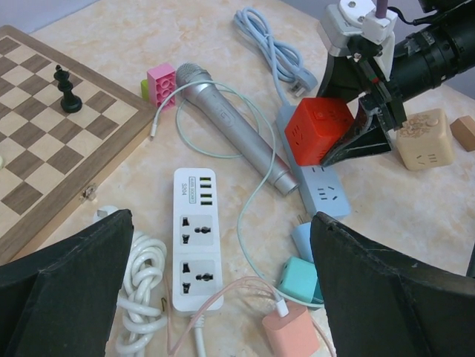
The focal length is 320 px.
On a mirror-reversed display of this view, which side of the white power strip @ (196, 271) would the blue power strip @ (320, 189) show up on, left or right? left
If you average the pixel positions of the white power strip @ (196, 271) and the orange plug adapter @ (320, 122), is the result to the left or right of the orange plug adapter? left
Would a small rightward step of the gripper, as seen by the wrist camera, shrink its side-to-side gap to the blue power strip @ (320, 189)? yes
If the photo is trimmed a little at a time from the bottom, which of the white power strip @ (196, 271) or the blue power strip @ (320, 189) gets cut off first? the white power strip
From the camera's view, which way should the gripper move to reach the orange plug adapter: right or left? right
